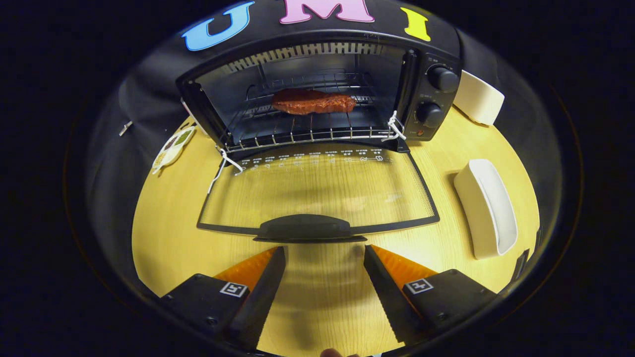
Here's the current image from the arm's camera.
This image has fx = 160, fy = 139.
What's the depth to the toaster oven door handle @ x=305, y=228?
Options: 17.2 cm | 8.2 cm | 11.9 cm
17.2 cm
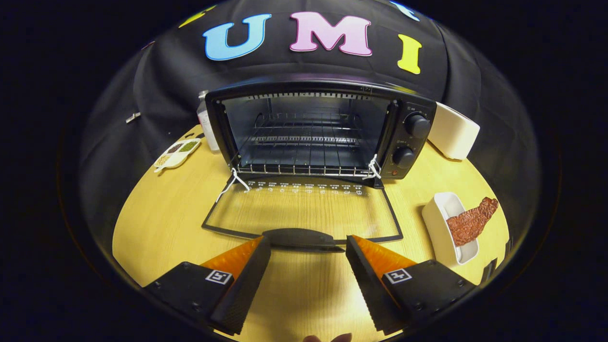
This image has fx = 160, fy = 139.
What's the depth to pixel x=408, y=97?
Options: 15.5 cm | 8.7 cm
15.5 cm
